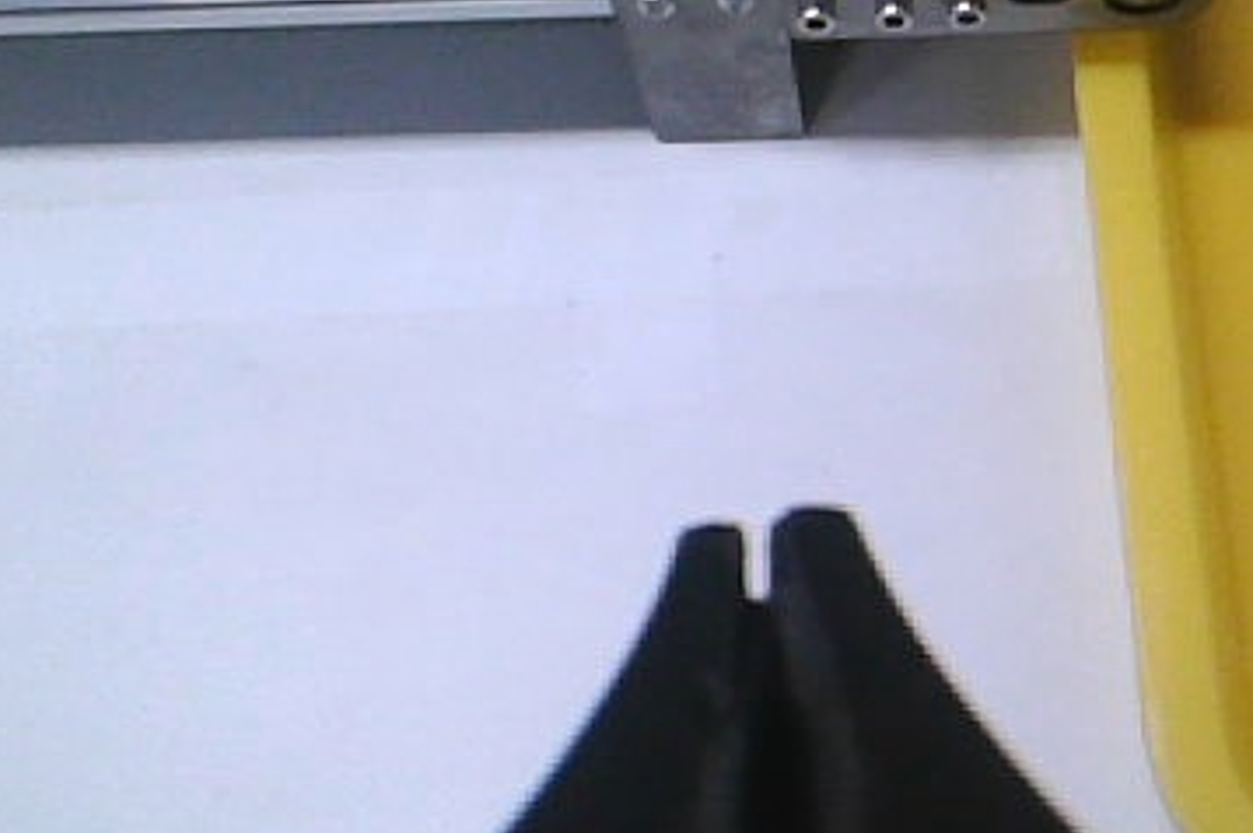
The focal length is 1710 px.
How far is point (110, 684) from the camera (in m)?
0.34
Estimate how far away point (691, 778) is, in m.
0.08
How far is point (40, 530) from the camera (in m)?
0.36
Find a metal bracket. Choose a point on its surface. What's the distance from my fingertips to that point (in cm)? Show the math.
Where the fingertips would meet: at (786, 652), depth ≈ 11.7 cm
Metal bracket: at (705, 22), depth ≈ 33.6 cm
Ahead = object depth - fingertip depth = 33.6 - 11.7 = 21.9 cm
Right of the fingertips ≈ -1.5 cm
Down from the fingertips ≈ -6.4 cm
Total distance = √(ahead² + right² + down²) = √(21.9² + (-1.5)² + (-6.4)²) = 22.9 cm
